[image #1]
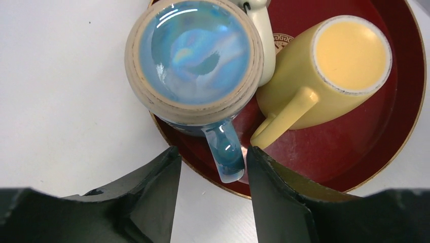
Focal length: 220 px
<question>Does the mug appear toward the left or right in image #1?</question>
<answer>right</answer>
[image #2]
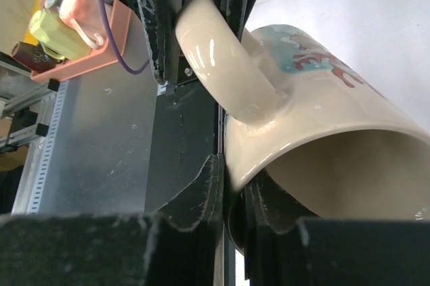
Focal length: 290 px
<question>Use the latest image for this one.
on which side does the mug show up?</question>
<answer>right</answer>
